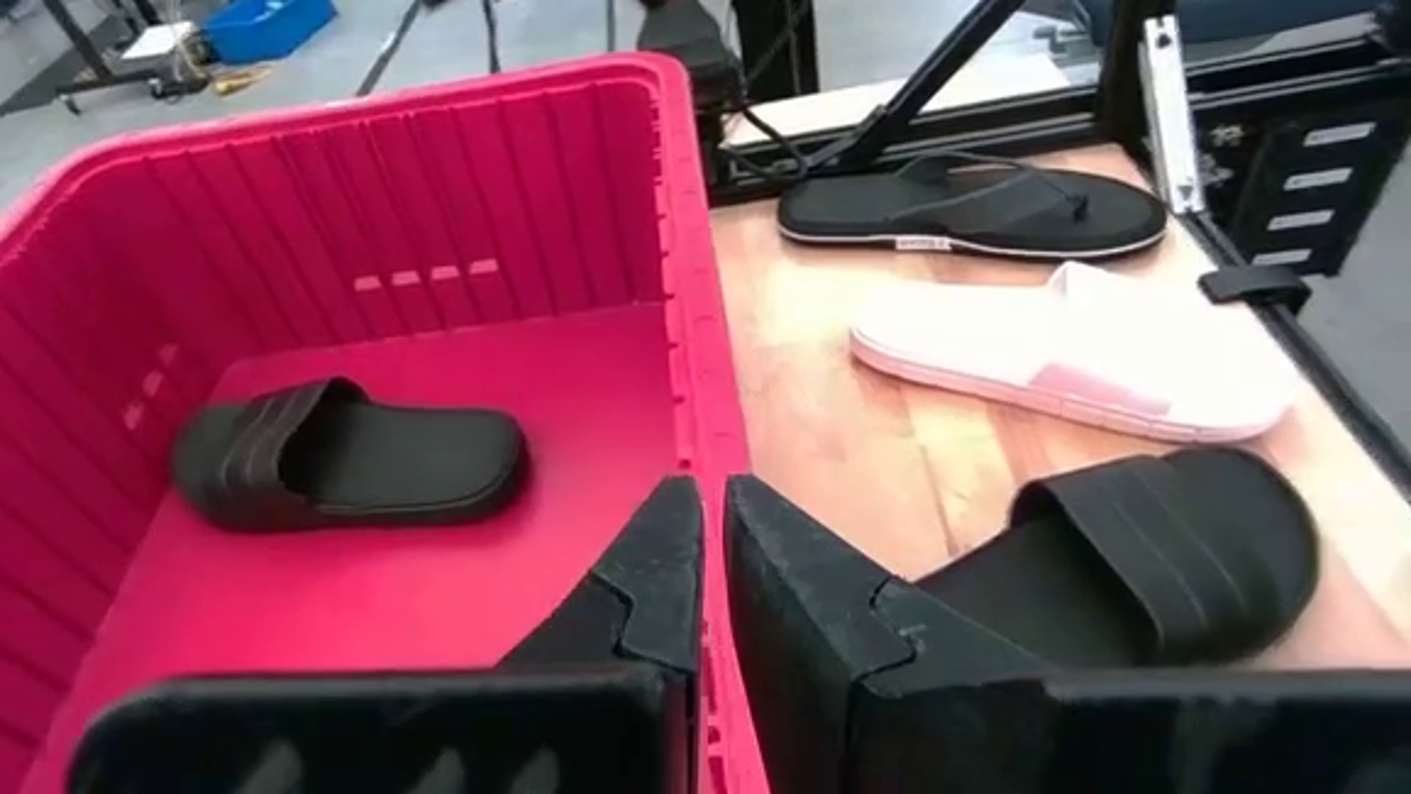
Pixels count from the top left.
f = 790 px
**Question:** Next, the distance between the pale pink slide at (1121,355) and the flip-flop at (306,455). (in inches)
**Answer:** About 20.3 in.

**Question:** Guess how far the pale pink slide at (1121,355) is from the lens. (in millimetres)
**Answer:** The pale pink slide at (1121,355) sits about 461 mm away.

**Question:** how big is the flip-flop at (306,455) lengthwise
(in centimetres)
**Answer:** Roughly 24.9 cm.

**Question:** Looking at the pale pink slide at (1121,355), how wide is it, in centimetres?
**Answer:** 9.7 cm wide.

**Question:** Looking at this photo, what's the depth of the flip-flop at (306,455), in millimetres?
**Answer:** Depth: 527 mm.

